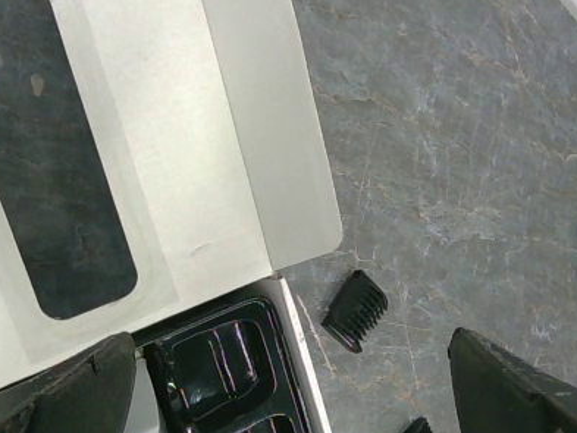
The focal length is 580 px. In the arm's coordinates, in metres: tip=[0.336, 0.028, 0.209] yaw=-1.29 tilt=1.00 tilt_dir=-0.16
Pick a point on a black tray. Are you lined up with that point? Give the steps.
Black tray: at (219, 364)
Where the gripper would land if lowered vertically: (126, 309)
Gap right in the image ≈ 0.053 m
Gap up in the image ≈ -0.032 m
Image right, in the arm's axes = (cos(yaw), sin(yaw)) = (cos(-1.29), sin(-1.29)) = (0.277, -0.961)
Image up, in the arm's axes = (-sin(yaw), cos(yaw)) = (0.961, 0.277)
Move = gap right * image right + gap up * image up = 0.053 * (0.277, -0.961) + (-0.032) * (0.961, 0.277) = (-0.016, -0.060) m
New position = tip + move = (0.336, 0.028) + (-0.016, -0.060) = (0.320, -0.032) m
Length of the move = sqrt((-0.016)^2 + (-0.060)^2) = 0.062 m
Lined up (within 0.02 m)? 0.062 >= 0.02, so no
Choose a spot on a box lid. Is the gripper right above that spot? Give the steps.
Box lid: at (173, 9)
Where the gripper would land if lowered vertically: (126, 309)
Gap right in the image ≈ 0.021 m
Gap up in the image ≈ 0.142 m
Image right, in the arm's axes = (cos(yaw), sin(yaw)) = (cos(-1.29), sin(-1.29)) = (0.277, -0.961)
Image up, in the arm's axes = (-sin(yaw), cos(yaw)) = (0.961, 0.277)
Move = gap right * image right + gap up * image up = 0.021 * (0.277, -0.961) + 0.142 * (0.961, 0.277) = (0.142, 0.019) m
New position = tip + move = (0.336, 0.028) + (0.142, 0.019) = (0.478, 0.047) m
Length of the move = sqrt(0.142^2 + 0.019^2) = 0.143 m
Lined up (within 0.02 m)? 0.143 >= 0.02, so no
